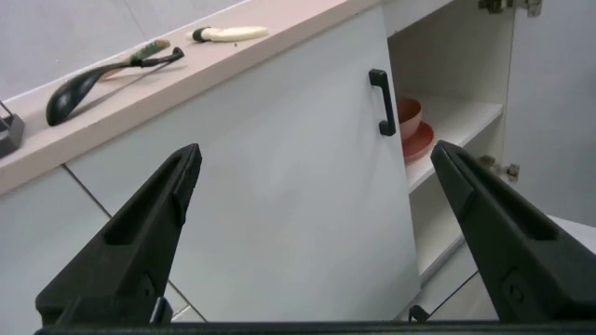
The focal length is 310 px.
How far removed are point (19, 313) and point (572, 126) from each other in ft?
3.068

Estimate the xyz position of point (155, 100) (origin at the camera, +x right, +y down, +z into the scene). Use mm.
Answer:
(-125, -62, 269)

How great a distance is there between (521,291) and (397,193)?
0.475 metres

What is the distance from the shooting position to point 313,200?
1.407 ft

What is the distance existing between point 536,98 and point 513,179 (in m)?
0.232

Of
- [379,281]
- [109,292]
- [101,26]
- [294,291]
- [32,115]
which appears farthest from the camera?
[101,26]

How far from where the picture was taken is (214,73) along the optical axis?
28.9cm

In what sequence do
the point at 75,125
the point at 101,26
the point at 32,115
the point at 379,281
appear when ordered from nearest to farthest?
the point at 75,125 → the point at 32,115 → the point at 379,281 → the point at 101,26

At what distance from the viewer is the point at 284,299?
1.509ft

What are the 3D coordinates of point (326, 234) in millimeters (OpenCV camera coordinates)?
(43, 94, 466)

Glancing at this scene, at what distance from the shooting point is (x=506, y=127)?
745 millimetres

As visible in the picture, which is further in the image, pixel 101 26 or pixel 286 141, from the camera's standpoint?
pixel 101 26

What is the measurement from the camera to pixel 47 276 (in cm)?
27.7

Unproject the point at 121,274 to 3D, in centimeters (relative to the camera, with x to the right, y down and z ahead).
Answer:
(-4.1, 2.4, 7.1)

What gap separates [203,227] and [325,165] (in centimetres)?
17.8

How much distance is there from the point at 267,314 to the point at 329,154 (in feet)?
0.826

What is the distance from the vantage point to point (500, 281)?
90 mm

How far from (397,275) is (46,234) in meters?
0.584

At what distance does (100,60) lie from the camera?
0.741 meters

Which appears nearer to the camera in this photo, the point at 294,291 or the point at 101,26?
the point at 294,291

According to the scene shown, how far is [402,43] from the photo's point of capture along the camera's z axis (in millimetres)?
839

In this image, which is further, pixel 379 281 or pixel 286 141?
pixel 379 281

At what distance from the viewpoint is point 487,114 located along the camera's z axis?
71.4 cm
